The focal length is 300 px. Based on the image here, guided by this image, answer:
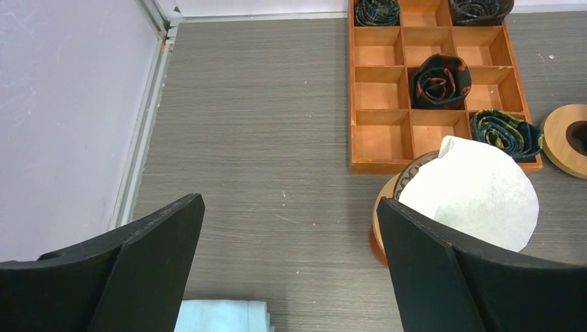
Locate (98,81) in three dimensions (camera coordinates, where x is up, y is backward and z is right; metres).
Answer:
(0.141, -0.486, -0.319)

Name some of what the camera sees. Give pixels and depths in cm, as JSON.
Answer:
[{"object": "filter", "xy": [478, 194], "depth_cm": 23.9}]

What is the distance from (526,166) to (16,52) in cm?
66.6

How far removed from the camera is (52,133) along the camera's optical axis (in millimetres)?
405

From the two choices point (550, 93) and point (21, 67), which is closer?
point (21, 67)

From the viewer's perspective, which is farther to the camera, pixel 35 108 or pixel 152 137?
pixel 152 137

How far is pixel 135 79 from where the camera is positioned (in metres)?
0.58

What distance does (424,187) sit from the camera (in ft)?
0.80

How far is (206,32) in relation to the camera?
0.61 m

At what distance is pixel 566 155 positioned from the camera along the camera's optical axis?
432 mm

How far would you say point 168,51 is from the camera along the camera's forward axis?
0.60 metres

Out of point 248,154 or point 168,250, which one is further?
point 248,154

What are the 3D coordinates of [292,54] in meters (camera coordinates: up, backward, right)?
(0.217, -0.571, -0.001)

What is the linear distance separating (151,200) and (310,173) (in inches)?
10.34

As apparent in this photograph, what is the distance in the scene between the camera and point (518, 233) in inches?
8.79

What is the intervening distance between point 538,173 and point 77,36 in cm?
72.4

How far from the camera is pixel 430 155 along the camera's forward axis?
259mm

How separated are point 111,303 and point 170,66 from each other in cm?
59.5
